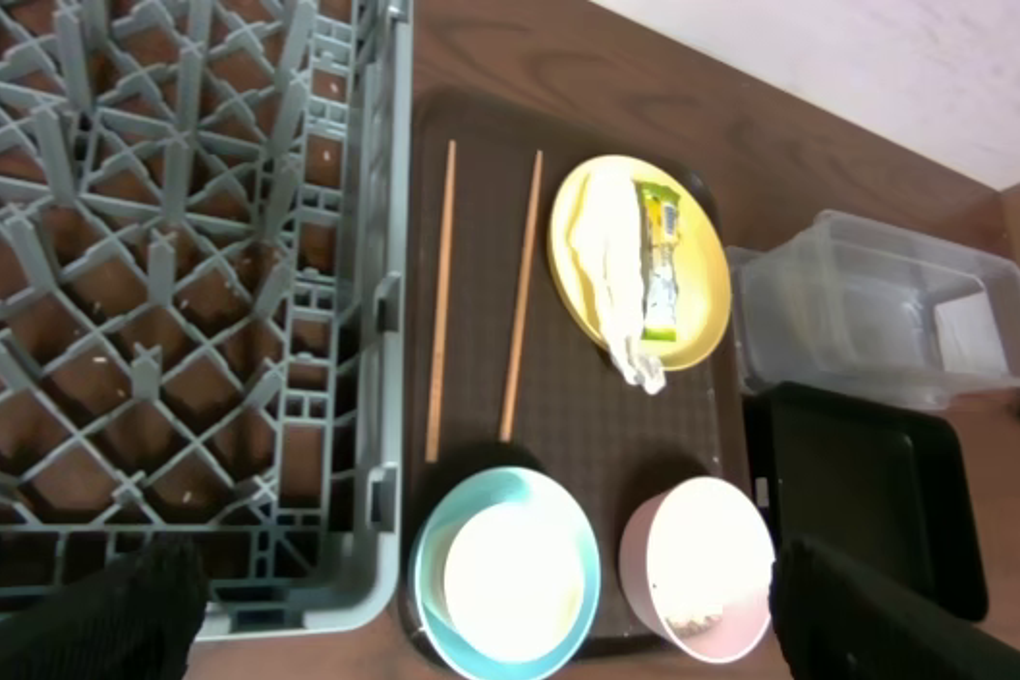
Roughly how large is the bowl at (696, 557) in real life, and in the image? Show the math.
True size ~ 11.9 cm
Edge pixels: (662, 495), (743, 655)
Size in the image = sqrt((743 - 662)**2 + (655 - 495)**2) = 179 px
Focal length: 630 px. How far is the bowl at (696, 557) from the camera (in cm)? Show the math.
Depth = focal length * true size / size in the image = 630 * 11.9 / 179 = 41.9 cm
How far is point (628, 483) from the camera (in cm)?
46.7
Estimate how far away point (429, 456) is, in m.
0.400
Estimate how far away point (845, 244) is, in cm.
56.0
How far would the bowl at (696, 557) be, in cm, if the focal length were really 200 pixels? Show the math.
Depth = focal length * true size / size in the image = 200 * 11.9 / 179 = 13.3 cm
